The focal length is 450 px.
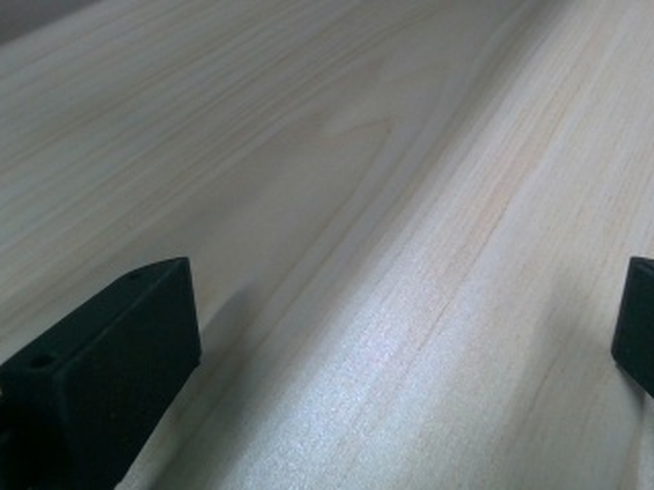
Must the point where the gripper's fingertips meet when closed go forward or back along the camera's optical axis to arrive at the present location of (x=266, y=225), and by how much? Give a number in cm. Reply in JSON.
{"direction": "forward", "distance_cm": 3.8}

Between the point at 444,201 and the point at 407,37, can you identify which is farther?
the point at 407,37

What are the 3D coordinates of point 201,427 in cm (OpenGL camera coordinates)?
(-3.0, -4.5, -11.1)

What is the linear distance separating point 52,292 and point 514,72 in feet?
0.67

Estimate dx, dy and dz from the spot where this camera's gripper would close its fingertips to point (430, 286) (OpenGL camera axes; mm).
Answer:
(12, -5, -18)

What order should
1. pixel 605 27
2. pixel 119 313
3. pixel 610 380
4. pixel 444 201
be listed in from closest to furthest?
1. pixel 119 313
2. pixel 610 380
3. pixel 444 201
4. pixel 605 27

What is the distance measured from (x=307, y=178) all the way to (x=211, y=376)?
0.254 feet

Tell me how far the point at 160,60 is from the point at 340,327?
0.17m

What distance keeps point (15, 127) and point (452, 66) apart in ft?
0.63

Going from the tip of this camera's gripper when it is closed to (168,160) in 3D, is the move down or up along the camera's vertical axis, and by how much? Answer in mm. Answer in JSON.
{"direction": "up", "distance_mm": 40}

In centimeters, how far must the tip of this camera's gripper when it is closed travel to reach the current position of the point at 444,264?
2.9

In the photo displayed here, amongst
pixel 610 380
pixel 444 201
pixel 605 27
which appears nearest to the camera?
pixel 610 380

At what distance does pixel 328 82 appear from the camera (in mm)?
202

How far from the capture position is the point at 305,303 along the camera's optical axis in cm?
13.1

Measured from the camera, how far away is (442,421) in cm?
10.5

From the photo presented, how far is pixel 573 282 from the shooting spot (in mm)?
126

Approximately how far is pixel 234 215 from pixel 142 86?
0.321ft

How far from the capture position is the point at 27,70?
0.22 meters

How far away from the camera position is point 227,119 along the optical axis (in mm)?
190

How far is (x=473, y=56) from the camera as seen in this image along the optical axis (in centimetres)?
20.9

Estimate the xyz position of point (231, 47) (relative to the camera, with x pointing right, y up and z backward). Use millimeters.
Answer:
(-47, 99, -226)

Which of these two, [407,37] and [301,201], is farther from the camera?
[407,37]

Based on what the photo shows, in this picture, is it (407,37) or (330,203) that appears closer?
(330,203)

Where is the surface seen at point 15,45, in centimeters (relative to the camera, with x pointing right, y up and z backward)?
(-15.8, 10.2, -23.8)

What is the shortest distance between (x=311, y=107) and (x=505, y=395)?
13.8 cm

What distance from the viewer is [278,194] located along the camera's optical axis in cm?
15.9

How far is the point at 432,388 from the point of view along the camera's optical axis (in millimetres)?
111
